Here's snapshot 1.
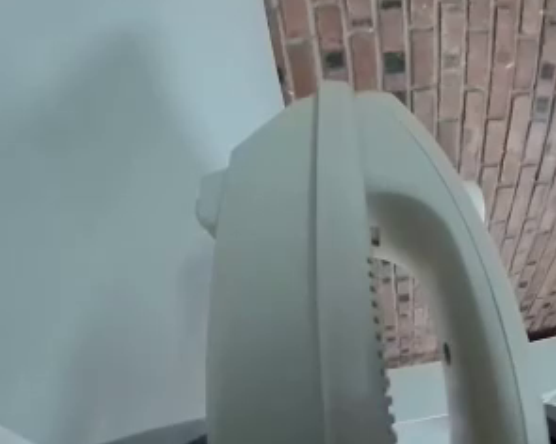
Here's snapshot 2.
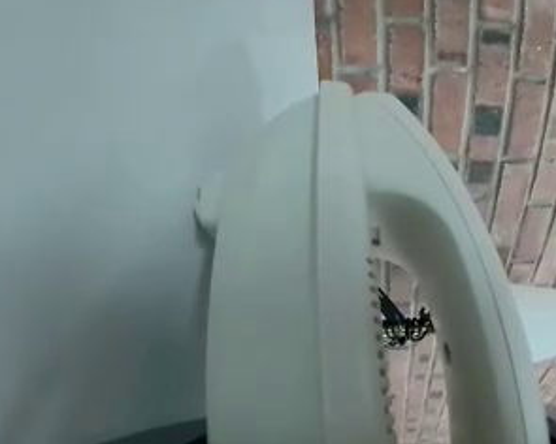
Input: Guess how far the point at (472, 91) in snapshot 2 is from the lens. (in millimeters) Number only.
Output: 303
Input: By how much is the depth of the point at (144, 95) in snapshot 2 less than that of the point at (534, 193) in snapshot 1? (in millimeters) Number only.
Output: 462
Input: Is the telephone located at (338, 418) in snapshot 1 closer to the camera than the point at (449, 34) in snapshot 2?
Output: Yes.
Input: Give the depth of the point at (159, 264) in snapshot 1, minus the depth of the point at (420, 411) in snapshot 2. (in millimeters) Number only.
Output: -473
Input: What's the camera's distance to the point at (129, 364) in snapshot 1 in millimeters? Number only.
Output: 139
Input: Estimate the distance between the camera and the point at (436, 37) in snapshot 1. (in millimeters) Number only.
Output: 456
